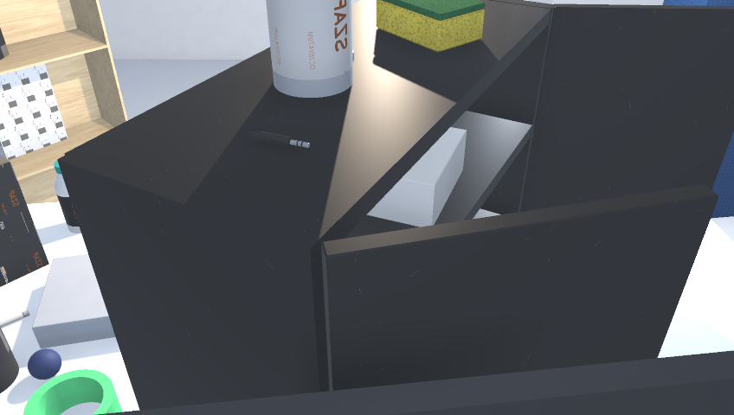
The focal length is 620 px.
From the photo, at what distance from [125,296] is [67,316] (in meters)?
0.469

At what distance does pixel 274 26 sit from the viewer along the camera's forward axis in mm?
469

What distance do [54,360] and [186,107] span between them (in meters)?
0.508

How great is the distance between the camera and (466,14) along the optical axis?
572 mm

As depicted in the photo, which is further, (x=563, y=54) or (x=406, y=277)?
(x=563, y=54)

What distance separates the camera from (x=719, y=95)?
0.735 metres

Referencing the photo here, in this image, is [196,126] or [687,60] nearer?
[196,126]

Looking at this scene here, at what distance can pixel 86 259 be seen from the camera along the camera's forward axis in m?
0.959

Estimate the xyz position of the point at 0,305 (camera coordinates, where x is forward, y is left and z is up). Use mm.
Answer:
(935, 555, -149)

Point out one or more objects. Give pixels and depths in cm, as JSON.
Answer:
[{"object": "ball", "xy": [44, 364], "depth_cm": 79.7}]

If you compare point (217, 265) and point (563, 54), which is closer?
point (217, 265)

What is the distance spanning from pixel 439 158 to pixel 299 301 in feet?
0.919

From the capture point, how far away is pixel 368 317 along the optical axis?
0.357 meters

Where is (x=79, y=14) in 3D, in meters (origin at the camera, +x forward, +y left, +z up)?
(1.920, 0.895, 0.601)

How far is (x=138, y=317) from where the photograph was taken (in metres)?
0.467

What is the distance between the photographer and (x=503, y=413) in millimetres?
349

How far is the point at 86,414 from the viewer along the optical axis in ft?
2.533

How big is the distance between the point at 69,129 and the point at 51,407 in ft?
5.104
